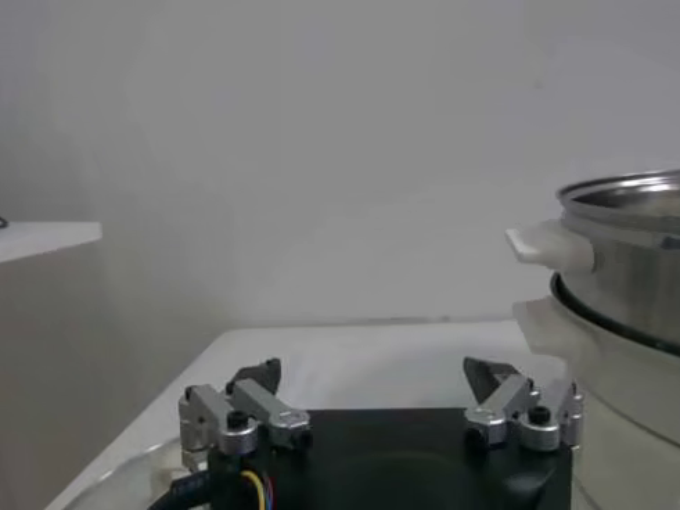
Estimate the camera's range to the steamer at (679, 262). about 21.7cm
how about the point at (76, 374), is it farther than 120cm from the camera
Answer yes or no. no
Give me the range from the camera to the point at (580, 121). about 59.1cm
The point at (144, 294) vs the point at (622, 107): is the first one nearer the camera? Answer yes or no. no
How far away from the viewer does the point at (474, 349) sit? about 58.0cm
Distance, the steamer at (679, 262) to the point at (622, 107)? about 45.7cm
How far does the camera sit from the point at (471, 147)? about 61.9cm
